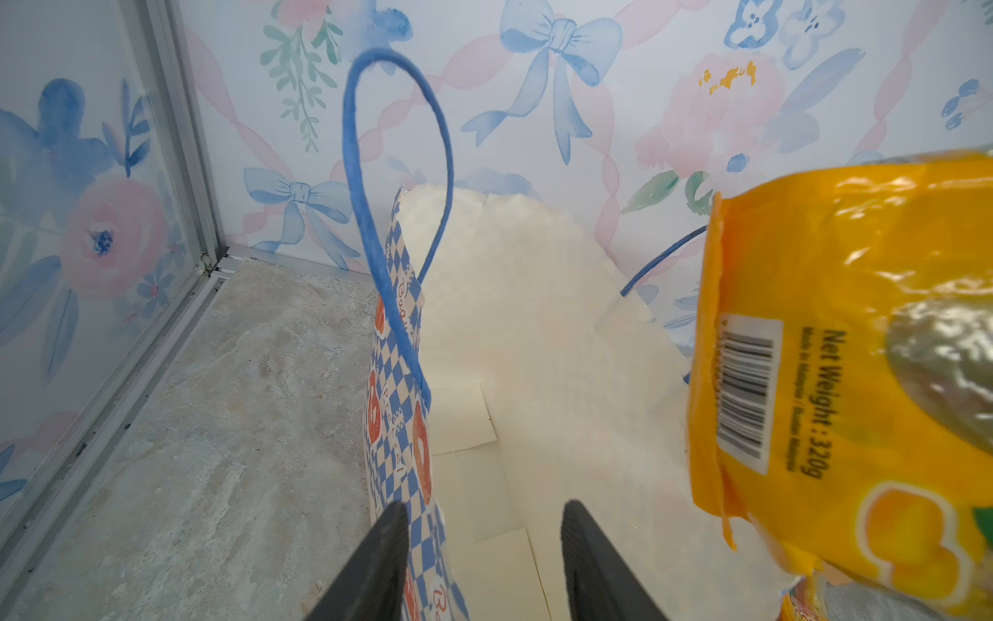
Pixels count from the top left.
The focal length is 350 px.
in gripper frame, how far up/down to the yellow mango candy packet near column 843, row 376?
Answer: Up: 1.4 in.
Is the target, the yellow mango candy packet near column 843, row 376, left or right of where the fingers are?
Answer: Right.
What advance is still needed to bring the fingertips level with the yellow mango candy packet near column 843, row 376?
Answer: Around 0.3 in.
